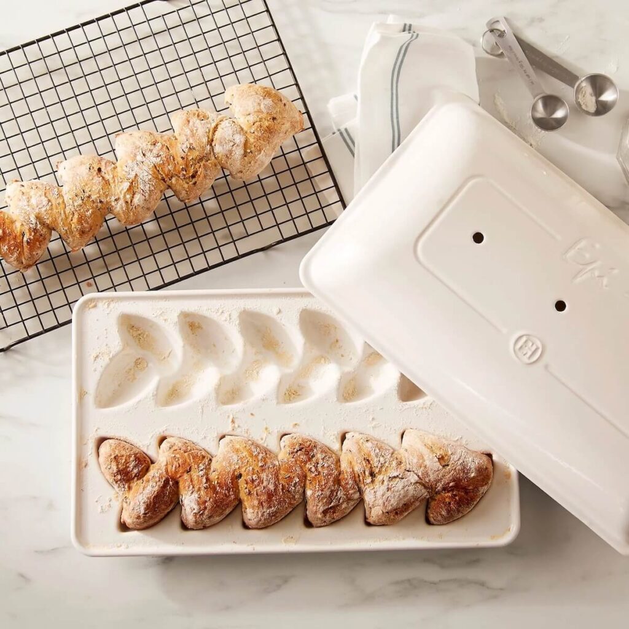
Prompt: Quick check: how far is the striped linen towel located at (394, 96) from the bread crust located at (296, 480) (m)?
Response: 0.352 meters

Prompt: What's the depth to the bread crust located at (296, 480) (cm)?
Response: 89.3 centimeters

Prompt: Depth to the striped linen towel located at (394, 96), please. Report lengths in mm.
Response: 922 millimeters

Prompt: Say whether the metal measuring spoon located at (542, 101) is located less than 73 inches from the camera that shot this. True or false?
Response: True

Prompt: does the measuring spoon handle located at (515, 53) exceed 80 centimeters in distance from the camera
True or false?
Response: True

